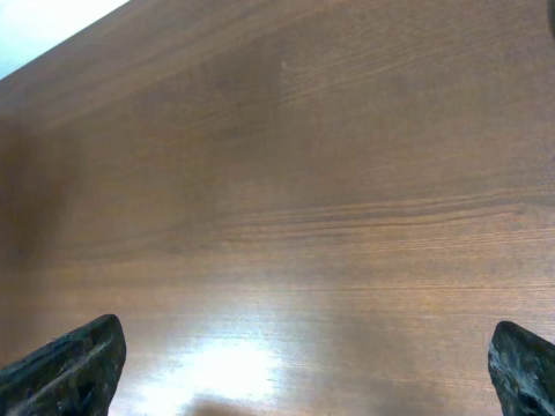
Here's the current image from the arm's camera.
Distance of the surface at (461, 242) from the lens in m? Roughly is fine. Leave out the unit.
0.38
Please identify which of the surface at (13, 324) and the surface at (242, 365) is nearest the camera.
surface at (242, 365)
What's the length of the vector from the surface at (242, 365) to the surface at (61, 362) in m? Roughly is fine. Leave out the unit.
0.52
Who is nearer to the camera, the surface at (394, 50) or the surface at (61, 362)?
surface at (61, 362)
